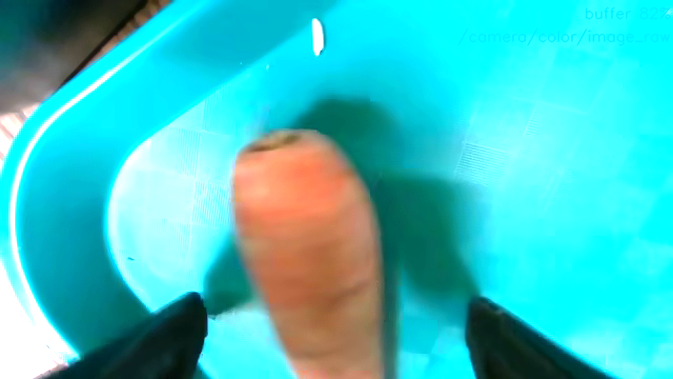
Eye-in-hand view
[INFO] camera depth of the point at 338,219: 7.2cm
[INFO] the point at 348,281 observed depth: 7.8cm
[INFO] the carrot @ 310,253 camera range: 7.4cm
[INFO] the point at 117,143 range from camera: 8.0cm
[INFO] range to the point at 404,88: 7.9cm
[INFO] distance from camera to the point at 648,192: 8.5cm
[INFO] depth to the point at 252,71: 7.9cm
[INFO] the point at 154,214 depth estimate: 9.1cm
